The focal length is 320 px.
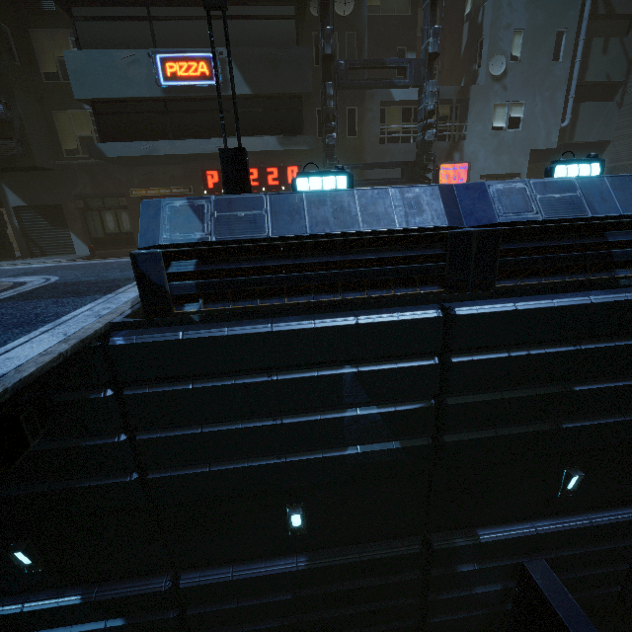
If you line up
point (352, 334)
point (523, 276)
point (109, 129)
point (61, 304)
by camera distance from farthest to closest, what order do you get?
point (109, 129) → point (61, 304) → point (523, 276) → point (352, 334)

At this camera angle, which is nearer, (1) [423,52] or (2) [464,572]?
(2) [464,572]

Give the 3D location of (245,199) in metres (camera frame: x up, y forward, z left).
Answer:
(2.08, 5.66, 1.26)

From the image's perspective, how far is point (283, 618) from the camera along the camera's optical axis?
26.2 ft

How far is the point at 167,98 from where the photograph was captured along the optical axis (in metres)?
12.4

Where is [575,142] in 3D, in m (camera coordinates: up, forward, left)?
(10.44, 19.03, -15.61)

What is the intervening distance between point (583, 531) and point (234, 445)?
9083 mm

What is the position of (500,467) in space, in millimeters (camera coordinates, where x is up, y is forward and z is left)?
(-3508, 7312, -4262)

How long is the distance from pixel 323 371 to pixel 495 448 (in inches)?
169

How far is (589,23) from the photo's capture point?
56.5ft

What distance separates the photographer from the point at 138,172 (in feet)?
50.8

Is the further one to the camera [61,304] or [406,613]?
[406,613]

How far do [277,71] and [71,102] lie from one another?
9.83 meters

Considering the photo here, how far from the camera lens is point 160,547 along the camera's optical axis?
7000 millimetres

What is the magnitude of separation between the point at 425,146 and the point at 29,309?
15623mm

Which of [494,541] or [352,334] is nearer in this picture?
[352,334]

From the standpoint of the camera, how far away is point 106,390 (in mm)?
5539

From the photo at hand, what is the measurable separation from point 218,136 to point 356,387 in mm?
12265

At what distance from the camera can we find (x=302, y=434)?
6.18 metres

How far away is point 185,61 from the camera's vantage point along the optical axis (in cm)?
1180

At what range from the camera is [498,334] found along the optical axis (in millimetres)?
5930

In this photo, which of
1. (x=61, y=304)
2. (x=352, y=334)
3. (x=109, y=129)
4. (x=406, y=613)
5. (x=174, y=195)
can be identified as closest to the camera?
(x=352, y=334)

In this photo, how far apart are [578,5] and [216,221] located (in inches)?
860
